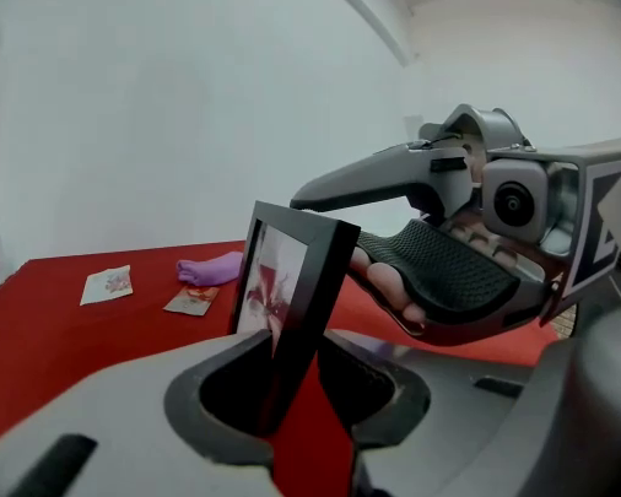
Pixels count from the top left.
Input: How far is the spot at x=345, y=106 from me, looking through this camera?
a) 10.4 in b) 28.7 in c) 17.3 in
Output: b
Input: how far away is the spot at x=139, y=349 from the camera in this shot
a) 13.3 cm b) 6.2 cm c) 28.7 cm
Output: a
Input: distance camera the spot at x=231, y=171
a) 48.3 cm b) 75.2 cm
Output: a
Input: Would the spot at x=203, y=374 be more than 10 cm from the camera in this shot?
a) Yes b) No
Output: b
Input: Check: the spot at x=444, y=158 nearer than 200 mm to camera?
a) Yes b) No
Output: a
